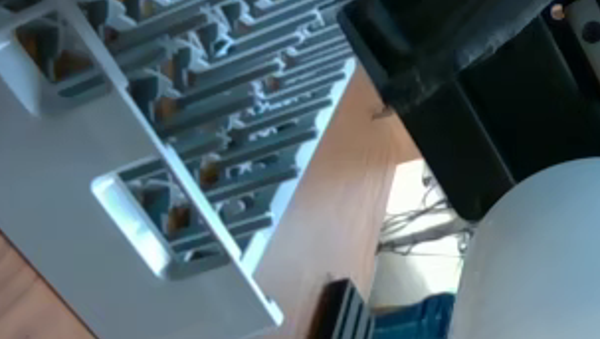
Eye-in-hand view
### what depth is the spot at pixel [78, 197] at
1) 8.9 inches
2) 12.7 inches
2

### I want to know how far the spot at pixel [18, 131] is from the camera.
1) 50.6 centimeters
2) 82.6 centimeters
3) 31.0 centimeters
3

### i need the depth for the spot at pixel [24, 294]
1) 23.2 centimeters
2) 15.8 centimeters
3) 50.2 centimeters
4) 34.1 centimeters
4

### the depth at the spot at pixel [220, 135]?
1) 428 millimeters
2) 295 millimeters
1

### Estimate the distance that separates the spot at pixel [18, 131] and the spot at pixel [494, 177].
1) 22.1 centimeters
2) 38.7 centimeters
1

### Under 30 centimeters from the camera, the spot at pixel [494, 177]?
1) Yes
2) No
1

